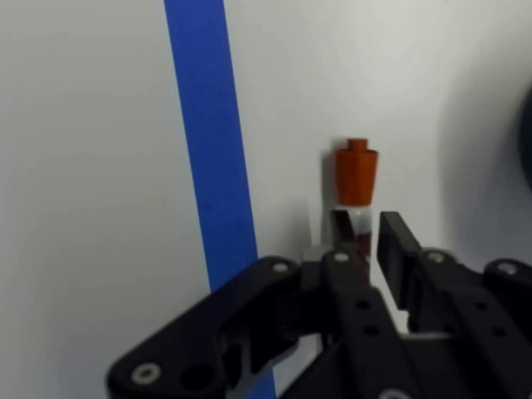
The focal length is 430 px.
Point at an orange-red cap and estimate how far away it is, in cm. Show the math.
Location: (355, 160)
Endpoints: (356, 138), (356, 205)
Span in pixels = 205 − 138 = 67 px
Physical span ≈ 2.9 cm
Depth = focal length × physical span / span in pixels = 430 × 2.9 / 67 = 18.6 cm
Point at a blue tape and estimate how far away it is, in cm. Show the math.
Location: (232, 247)
Endpoints: (186, 135), (239, 126)
Span in pixels = √((239 − 186)² + (135 − 126)²) = 54 px
Physical span ≈ 2.3 cm
Depth = focal length × physical span / span in pixels = 430 × 2.3 / 54 = 18.3 cm
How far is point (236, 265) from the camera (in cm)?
19.4
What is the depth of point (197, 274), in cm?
19.3
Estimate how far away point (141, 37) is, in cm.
17.1
